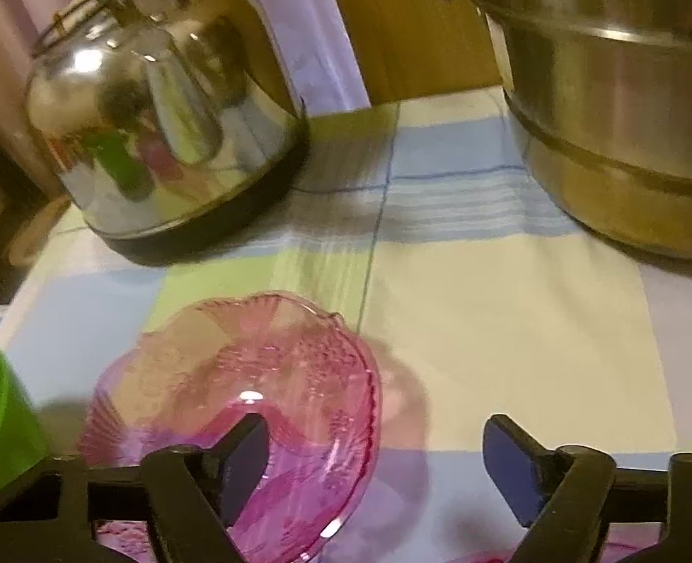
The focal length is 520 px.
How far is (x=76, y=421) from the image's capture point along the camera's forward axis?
13.08 inches

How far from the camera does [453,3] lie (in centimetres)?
40.5

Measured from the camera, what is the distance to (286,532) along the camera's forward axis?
227 mm

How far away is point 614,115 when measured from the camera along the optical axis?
0.217m

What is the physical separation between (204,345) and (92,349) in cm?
12.9

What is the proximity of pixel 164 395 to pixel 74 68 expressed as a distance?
24.0 cm

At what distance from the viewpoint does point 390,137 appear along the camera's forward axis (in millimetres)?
444

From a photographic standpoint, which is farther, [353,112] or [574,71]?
[353,112]

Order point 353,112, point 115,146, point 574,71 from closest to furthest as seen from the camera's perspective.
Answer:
point 574,71 < point 115,146 < point 353,112

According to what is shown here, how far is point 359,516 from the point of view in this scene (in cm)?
23.3

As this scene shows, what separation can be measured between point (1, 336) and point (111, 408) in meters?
0.246

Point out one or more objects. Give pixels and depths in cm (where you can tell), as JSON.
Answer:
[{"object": "pink patterned glass dish", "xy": [250, 375]}, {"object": "shiny steel kettle", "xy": [165, 120], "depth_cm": 33.2}]

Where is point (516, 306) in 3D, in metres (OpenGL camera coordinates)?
(0.095, -0.014, -0.284)

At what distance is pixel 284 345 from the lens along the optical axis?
0.290 meters

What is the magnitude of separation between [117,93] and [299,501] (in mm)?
285

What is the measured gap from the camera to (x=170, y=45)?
315 mm

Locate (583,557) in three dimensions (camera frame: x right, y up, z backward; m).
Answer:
(0.031, -0.036, -0.058)

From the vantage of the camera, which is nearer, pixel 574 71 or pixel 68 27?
pixel 574 71
